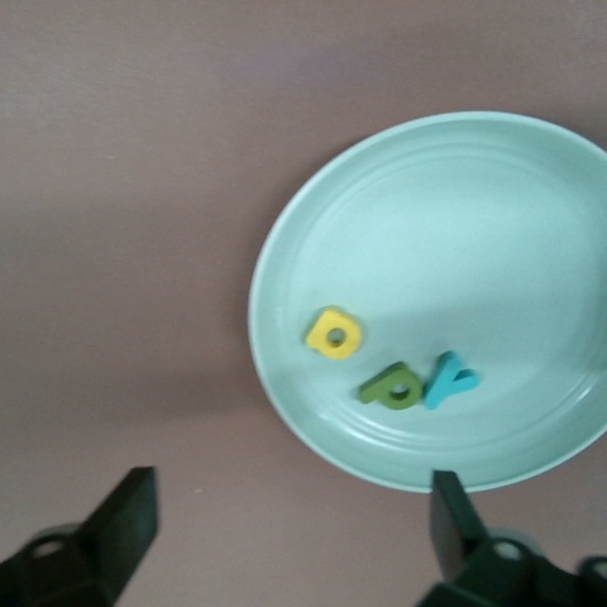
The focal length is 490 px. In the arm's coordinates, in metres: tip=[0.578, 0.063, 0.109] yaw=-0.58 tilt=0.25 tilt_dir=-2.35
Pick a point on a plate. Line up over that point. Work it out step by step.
Plate: pixel (486, 237)
Going straight down, the gripper lands at: (317, 352)
Error right in the picture ≈ 0.083 m
Error up in the picture ≈ 0.060 m
Picture right, in the arm's axes = (cos(yaw), sin(yaw)) = (cos(-0.58), sin(-0.58)) = (0.836, -0.548)
Picture up, in the arm's axes = (-sin(yaw), cos(yaw)) = (0.548, 0.836)
Move = error right × picture right + error up × picture up = 0.083 × (0.836, -0.548) + 0.060 × (0.548, 0.836) = (0.102, 0.005) m
New position = tip + move = (0.578, 0.063) + (0.102, 0.005) = (0.680, 0.068) m
Length of the move = √(0.102² + 0.005²) = 0.102 m
Already lined up (within 0.02 m)? 0.102 ≥ 0.02, so no
